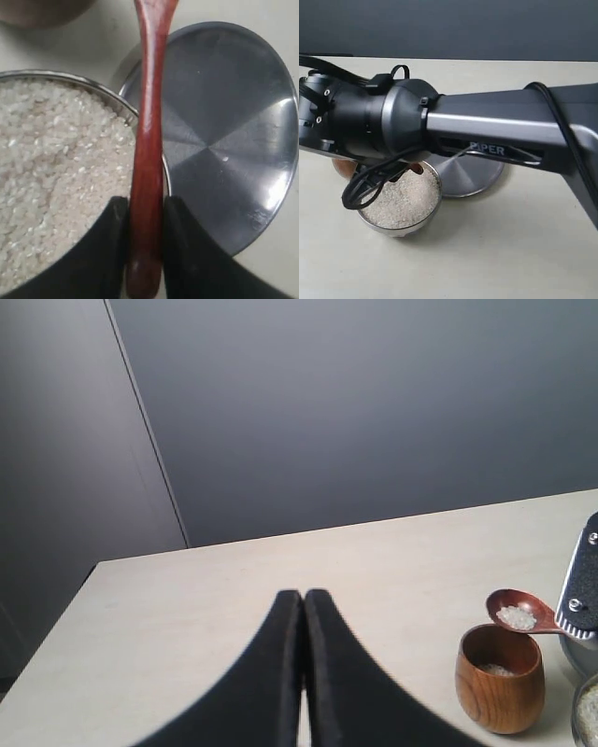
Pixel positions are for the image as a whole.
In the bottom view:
From where this photo was taken, how far away is the dark-brown wooden cup @ (497, 677)?
=> About 15.0 inches
How do the pale table @ (233, 599) and point (540, 487) compare, which is closer to the camera?
=> The pale table @ (233, 599)
What depth would a depth sensor at the camera report for point (65, 501)?
=> About 44.3 inches
